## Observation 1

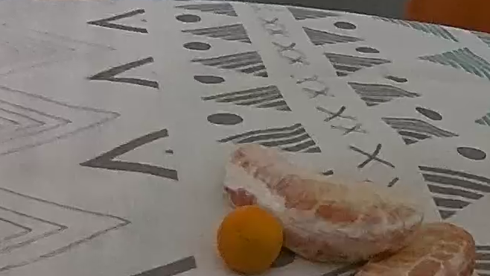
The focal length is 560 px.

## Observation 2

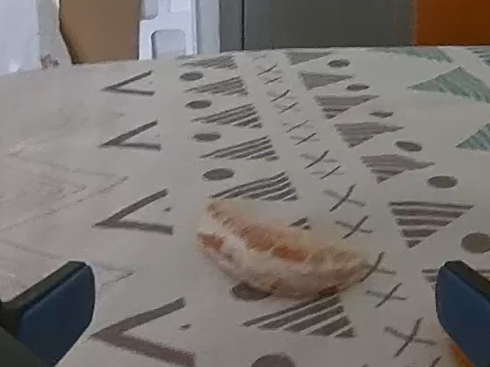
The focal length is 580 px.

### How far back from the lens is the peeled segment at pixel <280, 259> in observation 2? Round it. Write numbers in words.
twenty-six centimetres

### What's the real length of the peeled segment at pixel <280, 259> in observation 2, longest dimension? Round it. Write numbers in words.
eight centimetres

